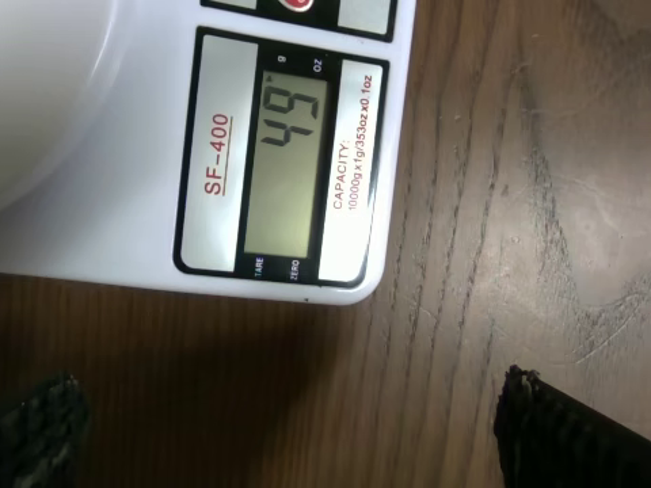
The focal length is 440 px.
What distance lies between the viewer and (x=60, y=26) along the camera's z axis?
10.1cm

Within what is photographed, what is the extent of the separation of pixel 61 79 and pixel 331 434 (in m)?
0.13

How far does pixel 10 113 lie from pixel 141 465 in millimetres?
117

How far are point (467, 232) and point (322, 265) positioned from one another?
56 millimetres

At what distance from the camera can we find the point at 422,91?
15.0 centimetres

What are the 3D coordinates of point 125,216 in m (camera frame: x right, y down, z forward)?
(-0.055, -0.008, 0.117)

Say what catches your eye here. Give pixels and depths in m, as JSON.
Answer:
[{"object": "white scale", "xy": [37, 151], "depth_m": 0.103}]

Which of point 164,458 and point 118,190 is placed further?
point 164,458

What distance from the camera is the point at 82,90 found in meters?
0.10

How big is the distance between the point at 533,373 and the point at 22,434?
0.15m

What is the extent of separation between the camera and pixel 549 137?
0.16 meters

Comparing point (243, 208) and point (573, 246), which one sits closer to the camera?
point (243, 208)

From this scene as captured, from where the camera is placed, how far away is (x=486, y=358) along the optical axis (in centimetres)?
15.8

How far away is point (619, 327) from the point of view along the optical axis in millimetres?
163

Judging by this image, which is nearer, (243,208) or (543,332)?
(243,208)

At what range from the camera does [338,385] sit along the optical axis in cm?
15.2

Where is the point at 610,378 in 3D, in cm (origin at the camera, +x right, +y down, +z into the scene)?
(10.2, 4.8, 16.3)

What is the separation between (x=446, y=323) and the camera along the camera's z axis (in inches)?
6.11
